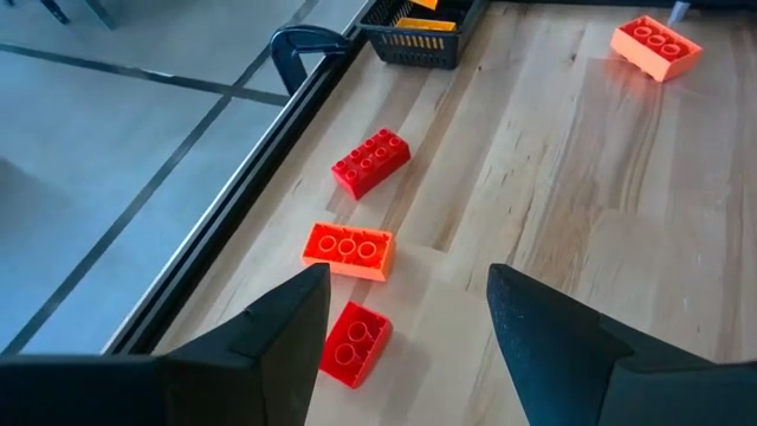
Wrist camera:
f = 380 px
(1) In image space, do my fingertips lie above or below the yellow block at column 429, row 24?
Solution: below
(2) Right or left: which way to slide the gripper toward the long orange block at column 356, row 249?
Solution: left
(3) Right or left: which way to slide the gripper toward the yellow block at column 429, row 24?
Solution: right
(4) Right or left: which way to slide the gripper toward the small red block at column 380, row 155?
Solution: left
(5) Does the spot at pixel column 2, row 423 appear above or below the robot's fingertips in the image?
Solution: below
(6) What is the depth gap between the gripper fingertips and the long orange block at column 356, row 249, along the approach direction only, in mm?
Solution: 163 millimeters
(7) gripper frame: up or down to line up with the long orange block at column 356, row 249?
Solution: down
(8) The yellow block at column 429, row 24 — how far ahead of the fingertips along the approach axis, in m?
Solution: 0.350 meters
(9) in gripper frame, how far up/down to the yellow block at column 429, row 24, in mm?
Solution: up: 109 millimeters
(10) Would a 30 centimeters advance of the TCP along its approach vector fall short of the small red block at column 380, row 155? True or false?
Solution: false
